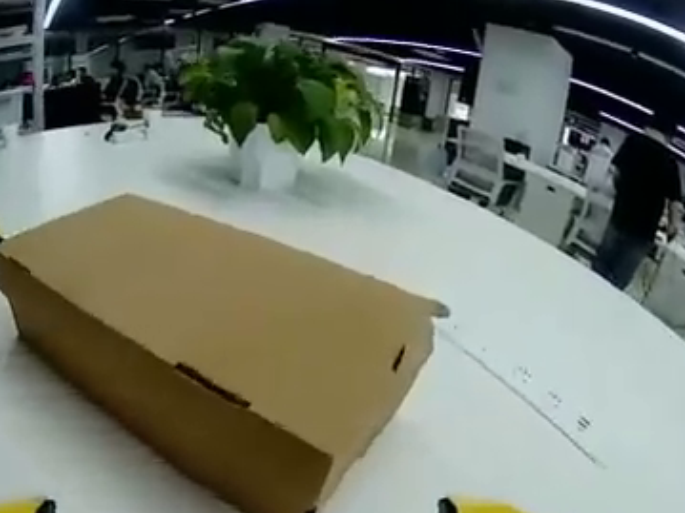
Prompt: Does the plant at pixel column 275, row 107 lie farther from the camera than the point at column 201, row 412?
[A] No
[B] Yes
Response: B

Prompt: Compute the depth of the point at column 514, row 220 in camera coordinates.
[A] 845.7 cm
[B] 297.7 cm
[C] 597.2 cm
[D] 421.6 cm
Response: B

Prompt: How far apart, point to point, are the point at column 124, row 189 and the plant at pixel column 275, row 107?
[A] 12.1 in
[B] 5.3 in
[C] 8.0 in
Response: A

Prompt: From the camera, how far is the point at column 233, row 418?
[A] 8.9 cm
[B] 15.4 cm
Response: B

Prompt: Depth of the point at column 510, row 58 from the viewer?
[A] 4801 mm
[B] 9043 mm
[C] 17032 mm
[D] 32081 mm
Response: A

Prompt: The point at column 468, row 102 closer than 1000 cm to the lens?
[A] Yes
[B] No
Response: A

